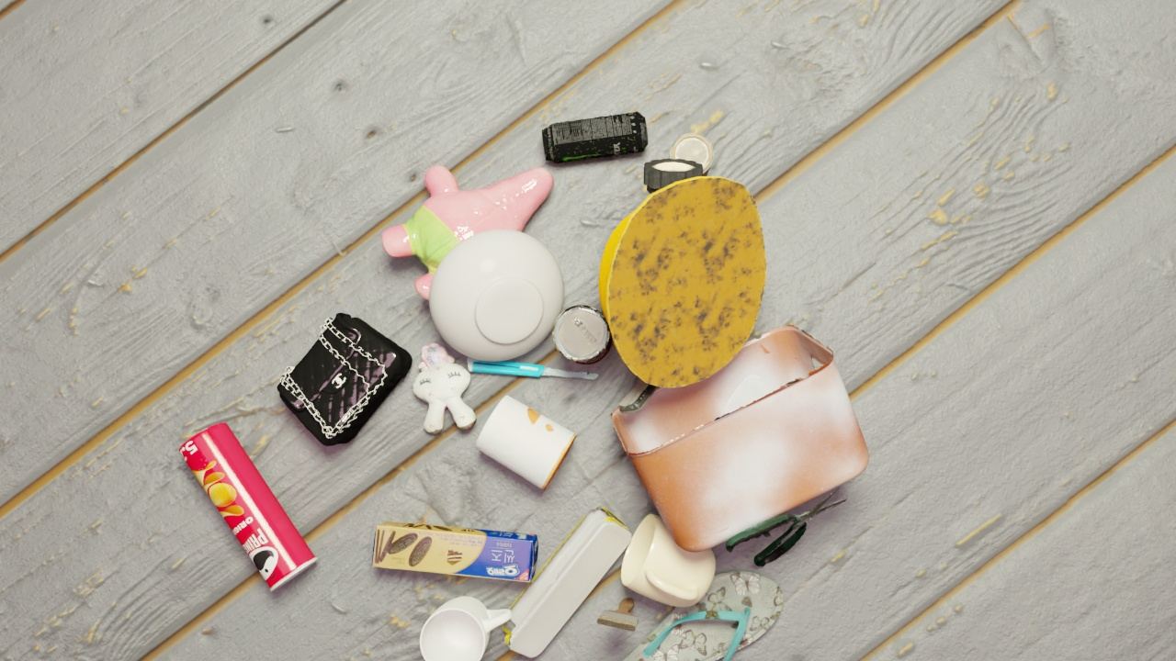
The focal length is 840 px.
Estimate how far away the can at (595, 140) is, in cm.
111.7
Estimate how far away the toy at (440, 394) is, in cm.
111.5
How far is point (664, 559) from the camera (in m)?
0.999
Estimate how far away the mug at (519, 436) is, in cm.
108.3
